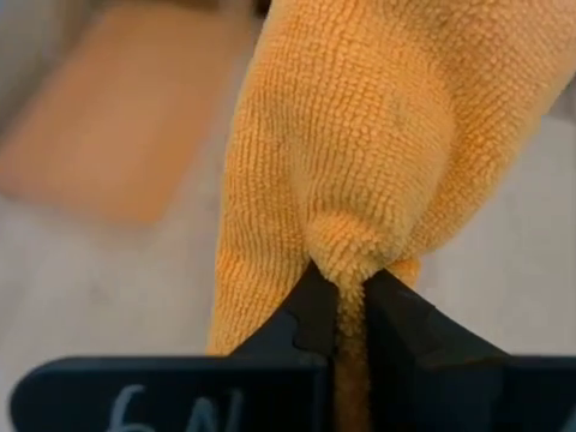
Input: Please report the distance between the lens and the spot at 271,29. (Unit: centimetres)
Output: 10.2 centimetres
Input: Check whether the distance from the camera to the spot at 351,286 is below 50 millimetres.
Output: no
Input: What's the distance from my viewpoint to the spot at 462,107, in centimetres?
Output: 9.7 centimetres
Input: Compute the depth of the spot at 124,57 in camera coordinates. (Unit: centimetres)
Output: 37.8 centimetres
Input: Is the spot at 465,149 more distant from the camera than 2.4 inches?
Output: yes
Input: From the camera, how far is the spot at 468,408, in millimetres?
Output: 37 millimetres
